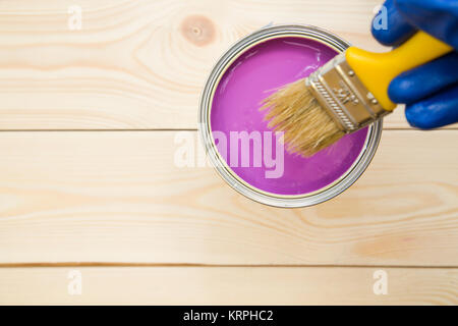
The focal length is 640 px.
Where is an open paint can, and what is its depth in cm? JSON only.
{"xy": [253, 136], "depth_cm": 47.8}
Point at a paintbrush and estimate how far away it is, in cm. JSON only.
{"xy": [344, 95], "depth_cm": 42.6}
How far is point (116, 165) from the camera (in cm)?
52.7
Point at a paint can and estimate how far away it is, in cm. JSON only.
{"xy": [223, 161], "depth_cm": 47.1}
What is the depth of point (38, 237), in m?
0.533
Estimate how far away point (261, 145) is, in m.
0.480
